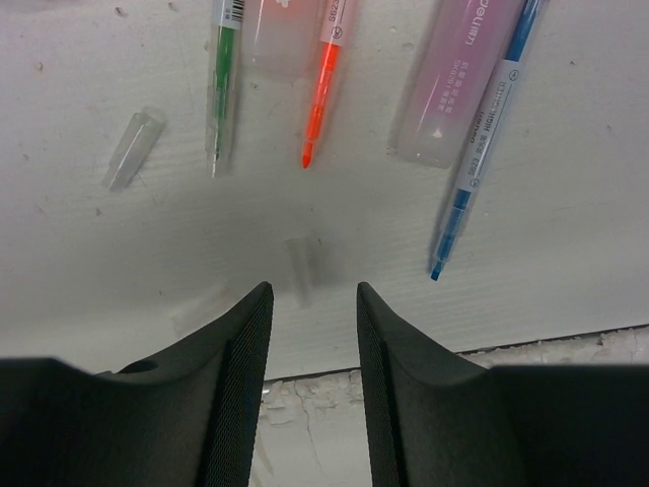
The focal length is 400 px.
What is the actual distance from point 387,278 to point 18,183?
16.0 cm

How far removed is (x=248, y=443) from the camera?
0.356ft

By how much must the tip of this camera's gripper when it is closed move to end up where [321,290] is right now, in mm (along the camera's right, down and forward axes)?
(4, -4, 37)

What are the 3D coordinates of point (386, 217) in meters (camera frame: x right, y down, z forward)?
(0.024, -0.012, 0.170)

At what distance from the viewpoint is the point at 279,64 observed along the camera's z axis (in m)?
0.136

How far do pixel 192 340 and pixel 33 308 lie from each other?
141 millimetres

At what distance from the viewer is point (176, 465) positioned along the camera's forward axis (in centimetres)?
6.3

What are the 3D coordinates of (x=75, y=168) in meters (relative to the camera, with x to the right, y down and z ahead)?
(-0.102, -0.031, 0.157)

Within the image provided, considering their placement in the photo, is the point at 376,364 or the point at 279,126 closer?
the point at 376,364

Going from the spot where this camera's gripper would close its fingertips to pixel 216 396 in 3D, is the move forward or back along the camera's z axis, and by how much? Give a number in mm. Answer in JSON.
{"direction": "back", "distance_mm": 71}

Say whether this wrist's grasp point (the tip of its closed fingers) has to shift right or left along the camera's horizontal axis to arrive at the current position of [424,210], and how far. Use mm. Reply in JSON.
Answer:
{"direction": "right", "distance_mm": 48}

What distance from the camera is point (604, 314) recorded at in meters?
0.197

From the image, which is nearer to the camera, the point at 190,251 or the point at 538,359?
the point at 190,251

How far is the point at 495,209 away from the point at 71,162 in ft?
0.576

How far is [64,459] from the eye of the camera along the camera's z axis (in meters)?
0.039

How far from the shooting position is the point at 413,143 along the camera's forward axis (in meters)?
0.149

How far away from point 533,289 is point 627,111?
0.276 feet

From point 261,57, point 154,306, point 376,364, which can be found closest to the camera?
point 376,364

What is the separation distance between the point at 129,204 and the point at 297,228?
0.071 meters

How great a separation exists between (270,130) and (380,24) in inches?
2.15

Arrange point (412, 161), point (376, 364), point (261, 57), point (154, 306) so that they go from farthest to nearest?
point (154, 306)
point (412, 161)
point (261, 57)
point (376, 364)

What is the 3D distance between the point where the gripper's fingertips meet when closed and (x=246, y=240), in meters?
0.046

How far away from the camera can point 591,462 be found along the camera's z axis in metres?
0.030

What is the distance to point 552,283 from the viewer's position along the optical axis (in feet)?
0.616

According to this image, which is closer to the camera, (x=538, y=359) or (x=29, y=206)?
(x=29, y=206)

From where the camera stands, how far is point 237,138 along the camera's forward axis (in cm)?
15.3

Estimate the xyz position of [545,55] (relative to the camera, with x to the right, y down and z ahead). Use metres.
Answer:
(0.079, -0.070, 0.143)
